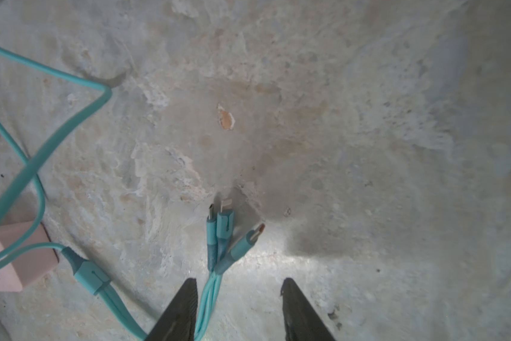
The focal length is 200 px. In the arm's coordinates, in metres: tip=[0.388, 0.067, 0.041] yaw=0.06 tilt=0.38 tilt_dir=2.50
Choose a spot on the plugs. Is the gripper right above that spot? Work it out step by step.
Plugs: at (224, 227)
Where the gripper would land: (252, 256)
Error right in the picture ≈ -0.015 m
Error up in the picture ≈ 0.018 m
Picture right, in the arm's axes = (cos(yaw), sin(yaw)) = (cos(0.06), sin(0.06)) = (0.998, 0.060)
Picture up, in the arm's axes = (-sin(yaw), cos(yaw)) = (-0.060, 0.998)
Move = error right · picture right + error up · picture up = -0.015 · (0.998, 0.060) + 0.018 · (-0.060, 0.998) = (-0.016, 0.017) m
New position = tip + move = (0.388, 0.067) + (-0.016, 0.017) = (0.372, 0.084) m
Distance to move = √((-0.016)² + 0.017²) = 0.023 m
Lined up (within 0.02 m)? 0.023 ≥ 0.02, so no
